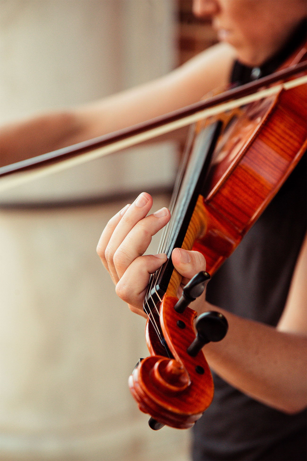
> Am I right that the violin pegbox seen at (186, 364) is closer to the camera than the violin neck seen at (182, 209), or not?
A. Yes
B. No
A. Yes
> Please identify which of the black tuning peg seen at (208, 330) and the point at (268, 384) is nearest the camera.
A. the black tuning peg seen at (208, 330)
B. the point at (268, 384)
A. the black tuning peg seen at (208, 330)
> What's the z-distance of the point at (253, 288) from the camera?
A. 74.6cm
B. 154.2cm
A. 74.6cm
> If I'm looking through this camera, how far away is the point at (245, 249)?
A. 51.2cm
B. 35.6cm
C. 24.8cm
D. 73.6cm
D. 73.6cm
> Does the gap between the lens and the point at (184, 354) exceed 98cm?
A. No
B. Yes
A. No
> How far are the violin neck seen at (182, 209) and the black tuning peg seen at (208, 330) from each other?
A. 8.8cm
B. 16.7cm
B. 16.7cm
